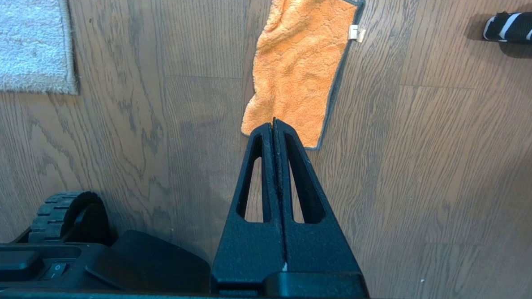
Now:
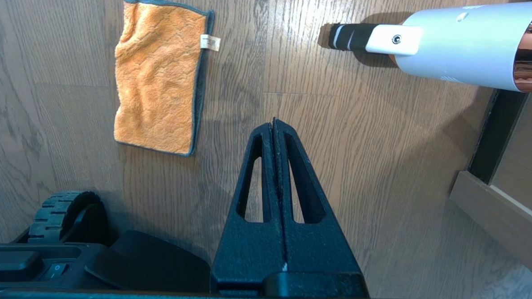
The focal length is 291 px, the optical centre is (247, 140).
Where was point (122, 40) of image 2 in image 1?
[267, 30]
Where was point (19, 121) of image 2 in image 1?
[142, 114]
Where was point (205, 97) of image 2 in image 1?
[340, 90]
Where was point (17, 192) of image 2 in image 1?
[128, 187]
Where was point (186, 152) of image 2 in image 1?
[314, 146]
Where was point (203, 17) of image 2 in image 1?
[354, 7]
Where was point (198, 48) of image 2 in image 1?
[346, 38]
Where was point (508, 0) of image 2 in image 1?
out of view
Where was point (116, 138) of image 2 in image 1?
[244, 131]
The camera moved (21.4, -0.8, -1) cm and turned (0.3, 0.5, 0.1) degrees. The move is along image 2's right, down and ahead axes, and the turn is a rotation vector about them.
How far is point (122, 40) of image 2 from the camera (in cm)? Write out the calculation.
In image 1: (267, 30)
Lens distortion: small
Corrected for the turn = (267, 30) rotated by (-0.3, -0.5, -0.1) degrees = (264, 32)
Parallax in x = 264 - 122 = 142 px
Pixels from centre = 264 - 247 = 17 px
Depth = (focal length × move right - pixels from centre × move ahead) / parallax = (291 × 21.4 - 17 × (-1)) / 142 = (6227.4 - (-17)) / 142 = 6244.4 / 142 = 44.0 cm
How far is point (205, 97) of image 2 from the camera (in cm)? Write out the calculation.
In image 1: (340, 90)
Lens distortion: small
Corrected for the turn = (340, 90) rotated by (-0.3, -0.5, -0.1) degrees = (337, 92)
Parallax in x = 337 - 205 = 132 px
Pixels from centre = 337 - 247 = 90 px
Depth = (focal length × move right - pixels from centre × move ahead) / parallax = (291 × 21.4 - 90 × (-1)) / 132 = (6227.4 - (-90)) / 132 = 6317.4 / 132 = 47.9 cm
